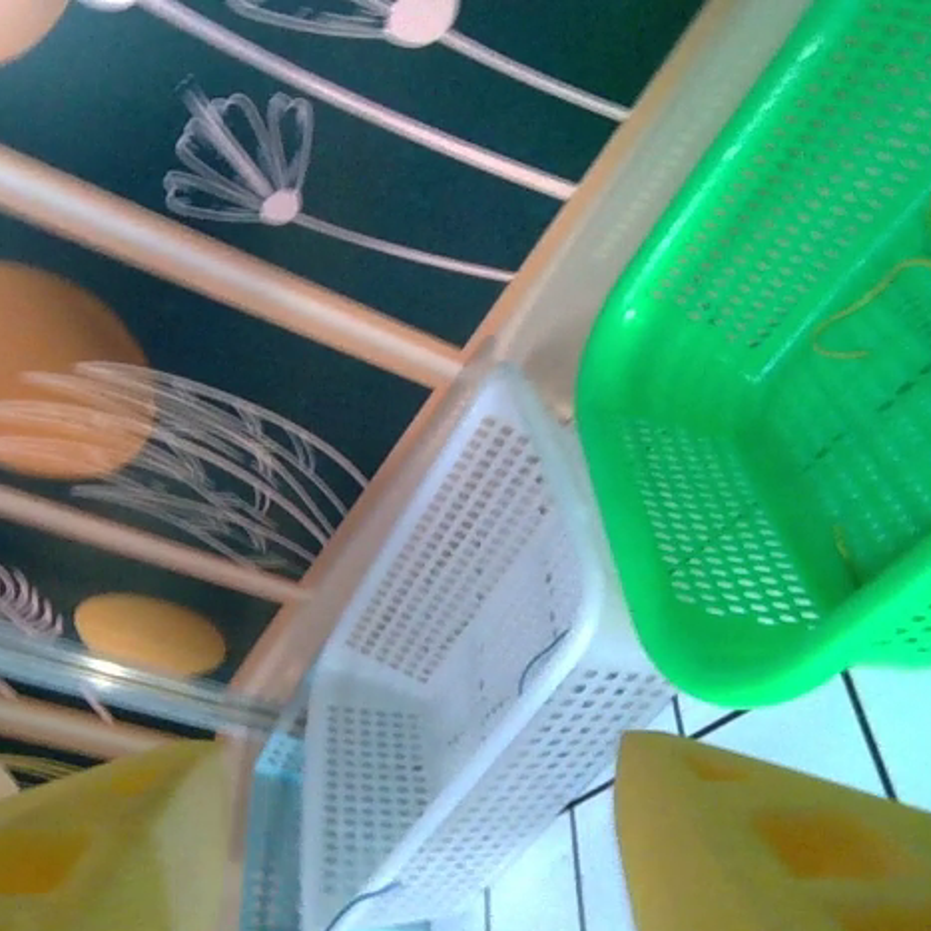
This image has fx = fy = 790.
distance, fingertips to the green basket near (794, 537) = 33 cm
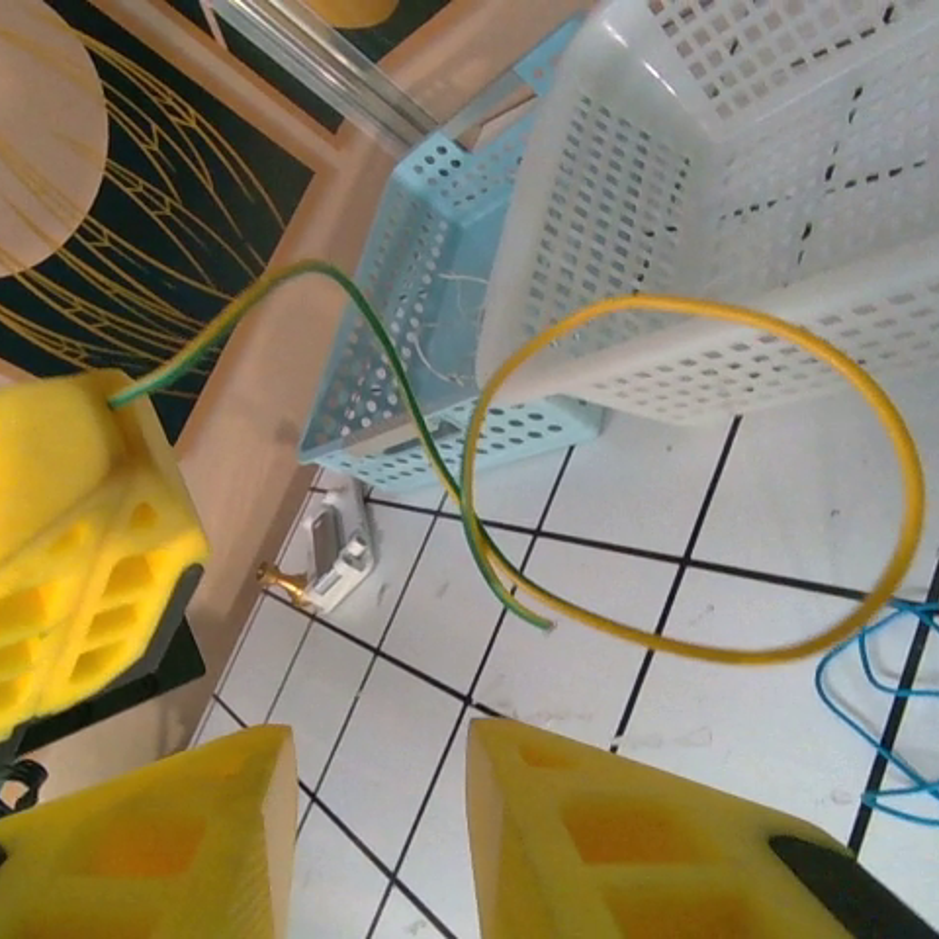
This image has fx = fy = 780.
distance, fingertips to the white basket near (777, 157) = 43 cm
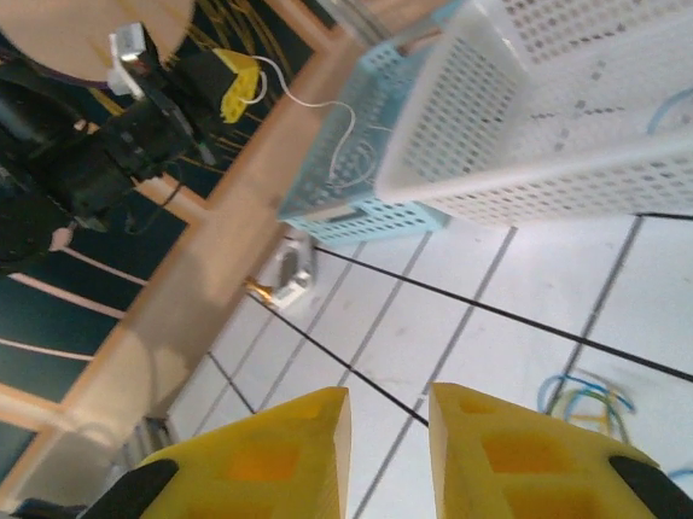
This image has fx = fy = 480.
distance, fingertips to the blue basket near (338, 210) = 39 cm
